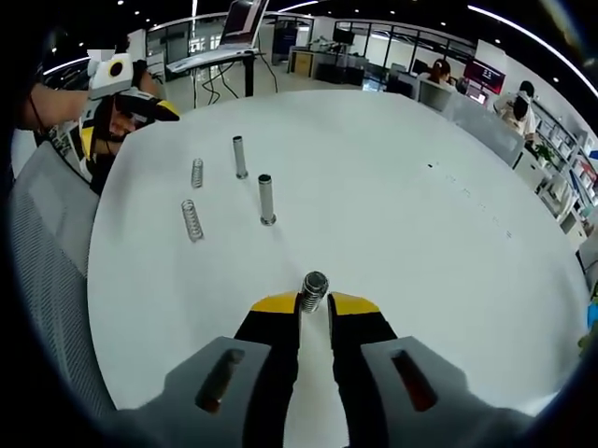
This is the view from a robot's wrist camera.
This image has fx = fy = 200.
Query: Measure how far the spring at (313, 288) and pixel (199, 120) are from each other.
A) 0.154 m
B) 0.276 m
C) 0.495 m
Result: C
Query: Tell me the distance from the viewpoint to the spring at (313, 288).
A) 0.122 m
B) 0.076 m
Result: A
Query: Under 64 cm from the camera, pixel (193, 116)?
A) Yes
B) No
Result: A
